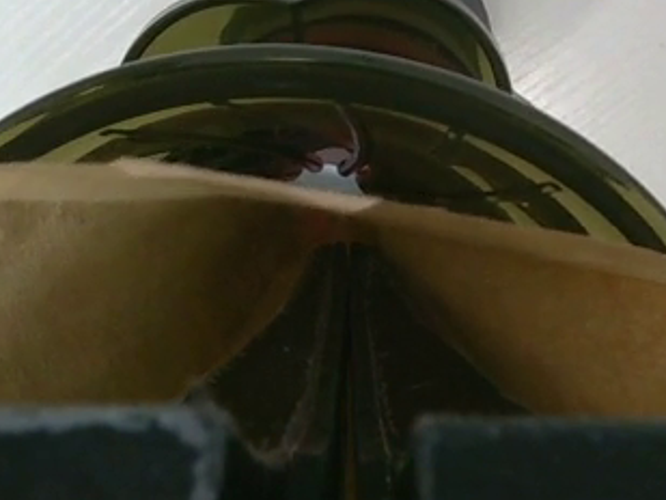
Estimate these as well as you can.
### Is the brown paper coffee filter at (x=44, y=287) or is the spot at (x=664, y=1) the farther one from the camera?
spot at (x=664, y=1)

### Would the spot at (x=611, y=11) be more than 570 mm from the camera in this shot?
No.

### distance from camera to the spot at (x=184, y=360) in mm? A rough figure will do. Just the number.
111

### the depth at the spot at (x=613, y=24) in mm? A rough figure will do. Just the number.
273

### Checking: how far is the spot at (x=440, y=488) from my camera right now in mm? A rough figure will do. Just the number.
33

